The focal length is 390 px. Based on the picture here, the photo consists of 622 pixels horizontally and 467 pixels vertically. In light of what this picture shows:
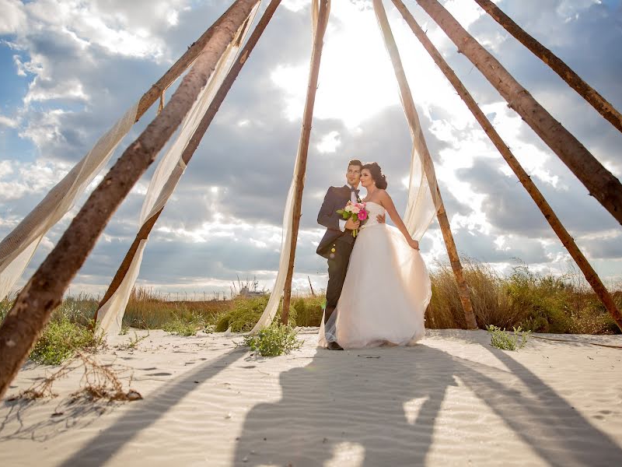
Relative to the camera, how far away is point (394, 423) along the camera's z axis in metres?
2.33

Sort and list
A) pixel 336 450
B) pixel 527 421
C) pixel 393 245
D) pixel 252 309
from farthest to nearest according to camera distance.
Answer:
pixel 252 309, pixel 393 245, pixel 527 421, pixel 336 450

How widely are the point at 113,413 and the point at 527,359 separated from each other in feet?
13.1

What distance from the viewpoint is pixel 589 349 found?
5.07 m

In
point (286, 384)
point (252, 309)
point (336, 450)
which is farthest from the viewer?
point (252, 309)

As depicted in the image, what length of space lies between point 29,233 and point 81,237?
2106 millimetres

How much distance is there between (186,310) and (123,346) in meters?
5.55

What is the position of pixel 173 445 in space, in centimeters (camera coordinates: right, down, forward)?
(-71, 110, 204)

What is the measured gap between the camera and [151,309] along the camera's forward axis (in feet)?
33.6

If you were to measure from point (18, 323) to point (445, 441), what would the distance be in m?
2.08

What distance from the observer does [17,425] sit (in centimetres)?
228

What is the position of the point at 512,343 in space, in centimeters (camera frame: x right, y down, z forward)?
(250, 137, 481)

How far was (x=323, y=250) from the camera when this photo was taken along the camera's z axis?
560cm

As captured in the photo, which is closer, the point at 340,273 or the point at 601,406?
the point at 601,406

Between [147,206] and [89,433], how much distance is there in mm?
2418

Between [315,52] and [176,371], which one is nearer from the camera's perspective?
[176,371]

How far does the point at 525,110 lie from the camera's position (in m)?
2.49

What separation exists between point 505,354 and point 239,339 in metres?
3.84

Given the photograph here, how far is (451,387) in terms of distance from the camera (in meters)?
3.05

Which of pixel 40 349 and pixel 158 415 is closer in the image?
pixel 158 415

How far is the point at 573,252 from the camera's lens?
4812 mm

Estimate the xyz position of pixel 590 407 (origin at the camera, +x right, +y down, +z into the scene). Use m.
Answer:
(1.87, 1.16, 2.58)

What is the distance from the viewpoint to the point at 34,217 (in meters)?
3.38
